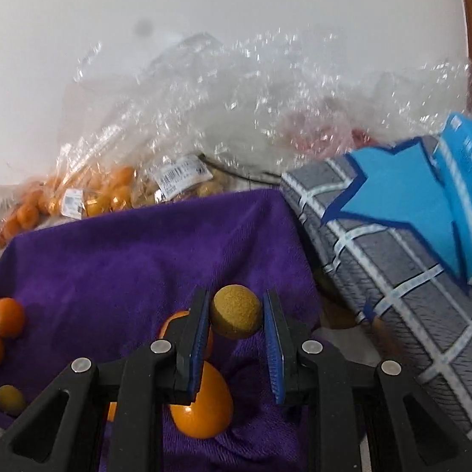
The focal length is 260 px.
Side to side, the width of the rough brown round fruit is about 2.2 centimetres.
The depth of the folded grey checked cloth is 9.5 centimetres.
